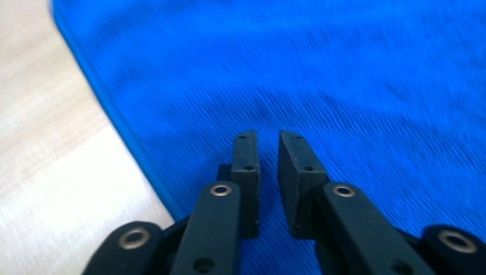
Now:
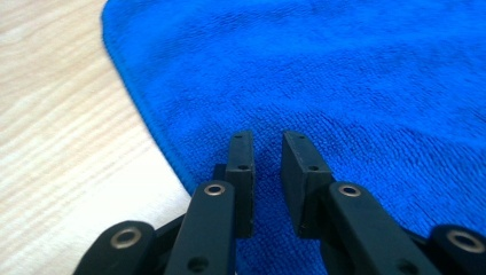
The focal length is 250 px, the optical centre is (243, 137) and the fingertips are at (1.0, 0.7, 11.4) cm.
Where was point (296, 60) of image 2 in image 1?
[241, 38]
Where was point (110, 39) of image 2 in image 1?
[58, 13]
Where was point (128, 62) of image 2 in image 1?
[79, 36]
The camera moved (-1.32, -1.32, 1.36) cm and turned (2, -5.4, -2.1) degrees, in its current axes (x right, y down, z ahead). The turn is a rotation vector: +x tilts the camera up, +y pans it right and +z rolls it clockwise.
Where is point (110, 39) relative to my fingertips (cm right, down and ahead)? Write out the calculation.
Match in image 1: (58, 13)
Lens distortion: small, but there's too little parallax to triangulate reliably
Depth by eye ≈ 15.2 cm
Right of the camera ≈ -8.2 cm
Down from the camera ≈ -6.1 cm
From the fingertips = (right, down, depth) - fingertips = (-8.2, -6.1, 15.2) - (1.0, 0.7, 11.4) = (-9.2, -6.8, 3.8) cm
Would the fingertips close on that exact spot? no
